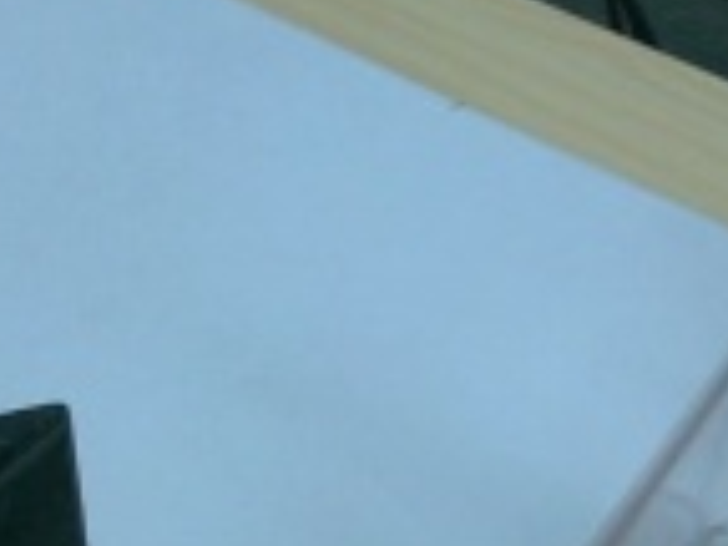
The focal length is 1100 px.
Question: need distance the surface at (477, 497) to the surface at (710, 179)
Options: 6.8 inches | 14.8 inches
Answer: 6.8 inches

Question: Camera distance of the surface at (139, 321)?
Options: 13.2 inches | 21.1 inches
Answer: 13.2 inches

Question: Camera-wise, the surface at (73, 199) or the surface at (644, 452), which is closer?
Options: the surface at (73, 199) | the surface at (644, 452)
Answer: the surface at (644, 452)

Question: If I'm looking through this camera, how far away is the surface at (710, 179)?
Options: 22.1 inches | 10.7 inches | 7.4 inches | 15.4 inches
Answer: 15.4 inches

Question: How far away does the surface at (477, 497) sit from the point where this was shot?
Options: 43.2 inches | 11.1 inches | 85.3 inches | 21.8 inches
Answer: 11.1 inches

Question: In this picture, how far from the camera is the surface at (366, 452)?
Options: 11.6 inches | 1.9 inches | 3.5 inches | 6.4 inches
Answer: 11.6 inches

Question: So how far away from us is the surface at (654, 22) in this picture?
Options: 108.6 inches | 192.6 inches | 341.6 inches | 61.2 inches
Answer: 61.2 inches

